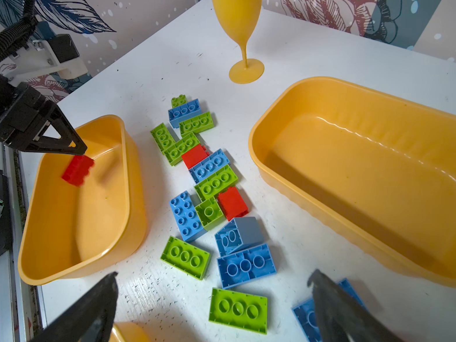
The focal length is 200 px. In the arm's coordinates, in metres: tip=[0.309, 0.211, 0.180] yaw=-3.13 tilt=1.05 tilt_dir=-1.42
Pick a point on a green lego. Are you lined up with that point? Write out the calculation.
Green lego: pixel (238, 310)
Going straight down, the gripper lands at: (246, 294)
Gap right in the image: about -0.010 m
Gap up in the image: about -0.014 m
Image right, in the arm's axes = (cos(yaw), sin(yaw)) = (cos(-3.13), sin(-3.13)) = (-1.000, -0.012)
Image up, in the arm's axes = (-sin(yaw), cos(yaw)) = (0.012, -1.000)
Move = gap right * image right + gap up * image up = -0.010 * (-1.000, -0.012) + (-0.014) * (0.012, -1.000) = (0.010, 0.014) m
New position = tip + move = (0.309, 0.211) + (0.010, 0.014) = (0.319, 0.225) m
Distance to move = sqrt(0.010^2 + 0.014^2) = 0.017 m
Lined up (within 0.02 m)? 0.017 < 0.02, so yes
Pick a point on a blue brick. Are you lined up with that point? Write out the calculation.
Blue brick: pixel (250, 264)
Going straight down, the gripper lands at: (246, 294)
Gap right in the image: about 0.009 m
Gap up in the image: about 0.028 m
Image right, in the arm's axes = (cos(yaw), sin(yaw)) = (cos(-3.13), sin(-3.13)) = (-1.000, -0.012)
Image up, in the arm's axes = (-sin(yaw), cos(yaw)) = (0.012, -1.000)
Move = gap right * image right + gap up * image up = 0.009 * (-1.000, -0.012) + 0.028 * (0.012, -1.000) = (-0.009, -0.028) m
New position = tip + move = (0.309, 0.211) + (-0.009, -0.028) = (0.300, 0.183) m
Distance to move = sqrt((-0.009)^2 + (-0.028)^2) = 0.029 m
Lined up (within 0.02 m)? 0.029 >= 0.02, so no
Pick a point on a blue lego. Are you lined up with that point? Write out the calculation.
Blue lego: pixel (192, 230)
Going straight down, the gripper lands at: (246, 294)
Gap right in the image: about -0.065 m
Gap up in the image: about 0.071 m
Image right, in the arm's axes = (cos(yaw), sin(yaw)) = (cos(-3.13), sin(-3.13)) = (-1.000, -0.012)
Image up, in the arm's axes = (-sin(yaw), cos(yaw)) = (0.012, -1.000)
Move = gap right * image right + gap up * image up = -0.065 * (-1.000, -0.012) + 0.071 * (0.012, -1.000) = (0.066, -0.070) m
New position = tip + move = (0.309, 0.211) + (0.066, -0.070) = (0.375, 0.141) m
Distance to move = sqrt(0.066^2 + (-0.070)^2) = 0.096 m
Lined up (within 0.02 m)? 0.096 >= 0.02, so no
